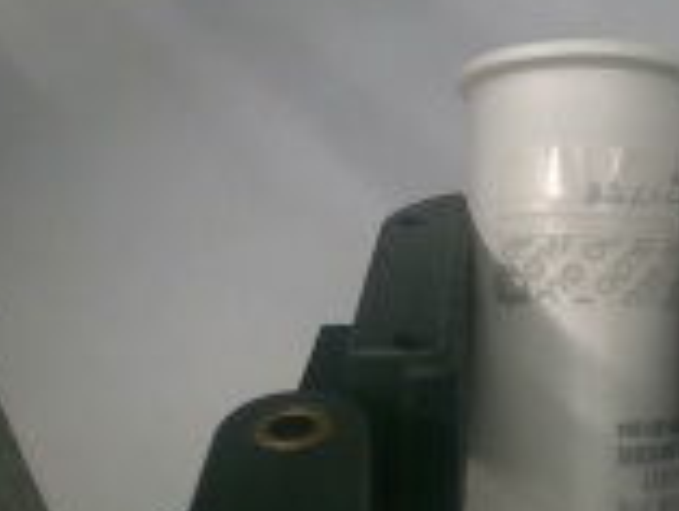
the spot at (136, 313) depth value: 22 cm
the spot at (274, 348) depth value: 20 cm
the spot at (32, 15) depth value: 29 cm
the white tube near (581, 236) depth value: 9 cm
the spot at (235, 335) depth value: 21 cm
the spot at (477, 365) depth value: 9 cm
